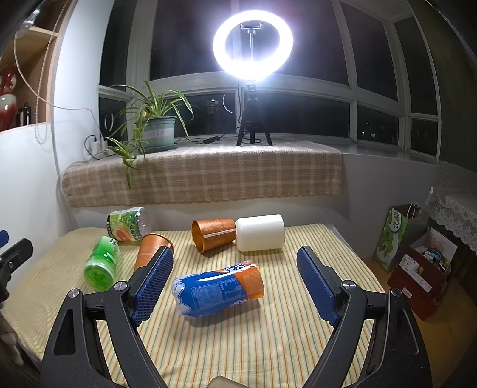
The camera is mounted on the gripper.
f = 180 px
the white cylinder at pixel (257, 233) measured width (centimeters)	9.4
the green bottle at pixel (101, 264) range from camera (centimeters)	23.6
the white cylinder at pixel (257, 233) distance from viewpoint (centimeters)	34.9
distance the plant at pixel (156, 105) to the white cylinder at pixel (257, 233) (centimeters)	50.3
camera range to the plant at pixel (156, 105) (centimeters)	50.8
